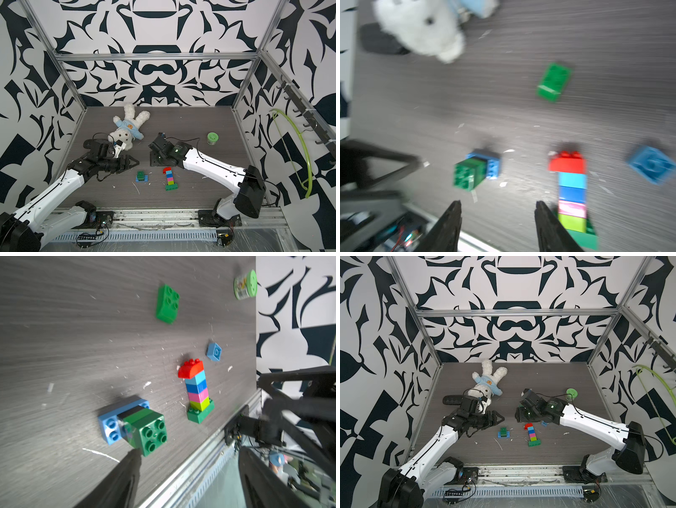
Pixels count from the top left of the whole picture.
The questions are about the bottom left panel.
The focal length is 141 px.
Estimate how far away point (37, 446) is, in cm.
14.0
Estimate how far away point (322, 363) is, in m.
0.58
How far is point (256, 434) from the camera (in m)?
0.46
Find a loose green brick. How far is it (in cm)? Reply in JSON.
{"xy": [168, 304], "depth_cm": 22.8}
